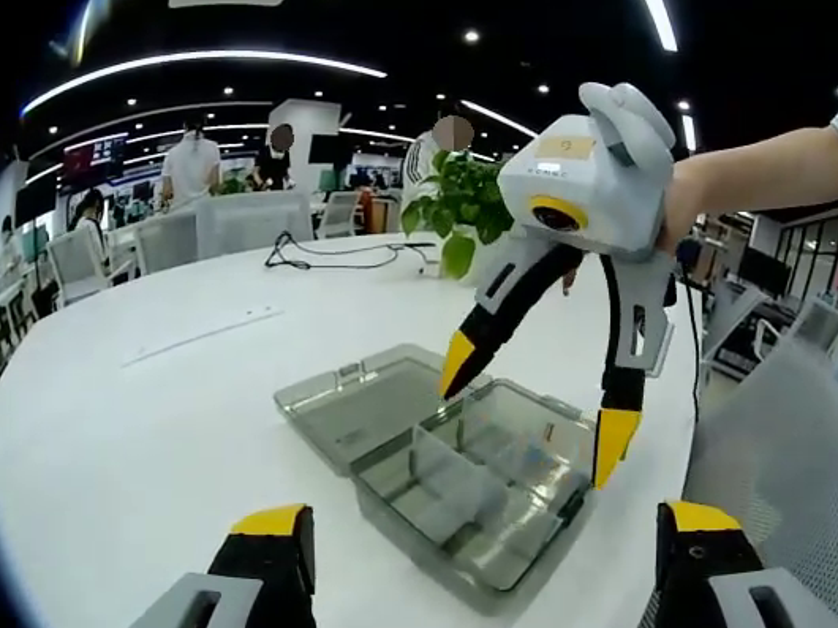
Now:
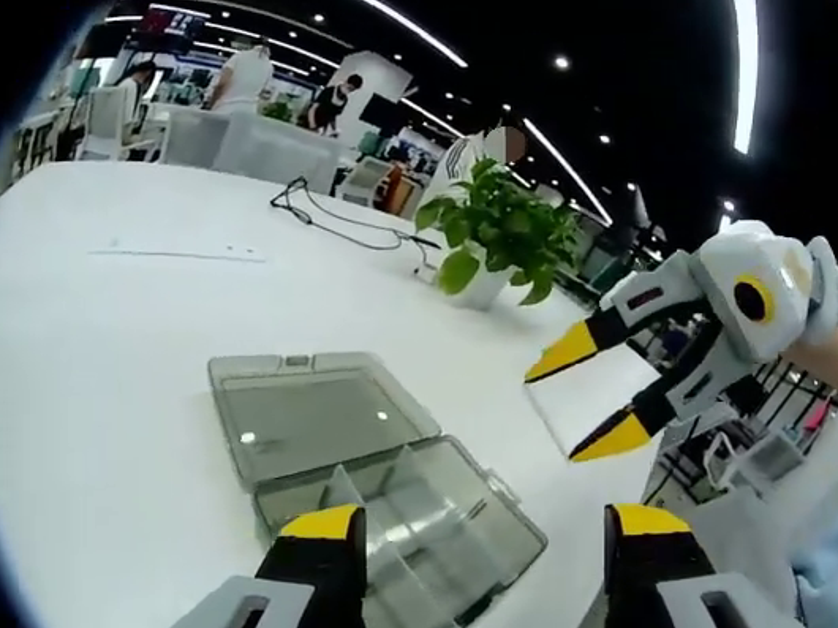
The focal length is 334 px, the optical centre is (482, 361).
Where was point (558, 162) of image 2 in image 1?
[510, 126]
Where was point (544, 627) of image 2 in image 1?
[643, 521]
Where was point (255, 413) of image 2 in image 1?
[329, 419]
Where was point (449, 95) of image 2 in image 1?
[383, 107]
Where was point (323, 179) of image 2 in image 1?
[302, 229]
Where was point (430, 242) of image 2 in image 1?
[425, 243]
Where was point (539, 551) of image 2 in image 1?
hidden
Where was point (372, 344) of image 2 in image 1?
[407, 339]
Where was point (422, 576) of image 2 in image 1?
[518, 505]
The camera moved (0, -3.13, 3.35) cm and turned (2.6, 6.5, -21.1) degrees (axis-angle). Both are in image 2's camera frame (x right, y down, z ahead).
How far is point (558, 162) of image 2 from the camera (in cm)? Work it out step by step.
Match in image 1: (510, 126)
Lens distortion: too large to triangulate
Depth ≈ 470.3 cm
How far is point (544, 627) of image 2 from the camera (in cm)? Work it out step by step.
Match in image 1: (643, 521)
Lens distortion: too large to triangulate
Depth ≈ 18.9 cm
